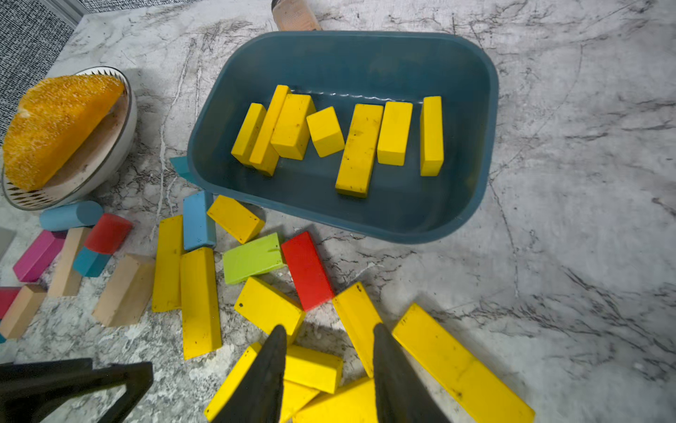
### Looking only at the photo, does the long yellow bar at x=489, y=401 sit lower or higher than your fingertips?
The long yellow bar at x=489, y=401 is lower in the photo.

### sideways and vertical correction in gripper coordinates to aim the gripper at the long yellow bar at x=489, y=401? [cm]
In the end effector's frame, pointing the fingers straight at the long yellow bar at x=489, y=401 calls for a shift of 10.6 cm to the right and 9.0 cm down.

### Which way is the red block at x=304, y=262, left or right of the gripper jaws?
With the gripper as reference, the red block at x=304, y=262 sits to the left.

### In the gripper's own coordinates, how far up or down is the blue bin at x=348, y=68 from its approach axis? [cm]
For the arm to point straight at the blue bin at x=348, y=68, its up/down shift in gripper coordinates is 9.7 cm up.

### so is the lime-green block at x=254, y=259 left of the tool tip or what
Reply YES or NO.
YES

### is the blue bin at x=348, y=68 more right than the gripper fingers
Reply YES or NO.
YES

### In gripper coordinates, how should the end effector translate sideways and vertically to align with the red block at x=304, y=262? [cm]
The in-plane displacement from the gripper axis to the red block at x=304, y=262 amounts to 2.4 cm to the left and 5.1 cm down.

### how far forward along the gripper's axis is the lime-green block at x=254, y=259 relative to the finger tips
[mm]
Along the tool axis, the lime-green block at x=254, y=259 sits beyond the tool tip by 118 mm.

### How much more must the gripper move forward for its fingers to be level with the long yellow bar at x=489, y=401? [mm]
In the pointing direction, the distance still to close between the jaws and the long yellow bar at x=489, y=401 is 24 mm.

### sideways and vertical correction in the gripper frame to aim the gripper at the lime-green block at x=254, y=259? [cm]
In the gripper's frame, pointing the fingers straight at the lime-green block at x=254, y=259 calls for a shift of 7.3 cm to the left and 5.6 cm down.

